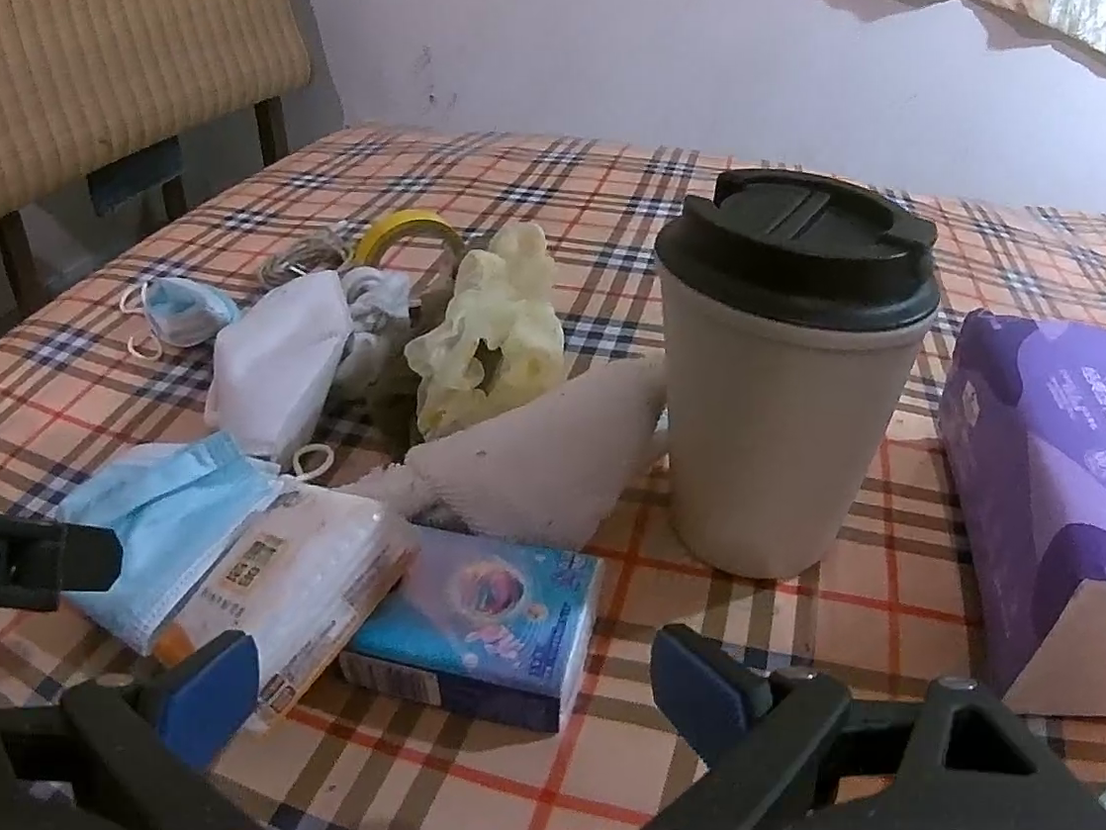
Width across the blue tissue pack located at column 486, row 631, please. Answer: 2.4 inches
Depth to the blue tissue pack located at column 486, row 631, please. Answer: 8.0 inches
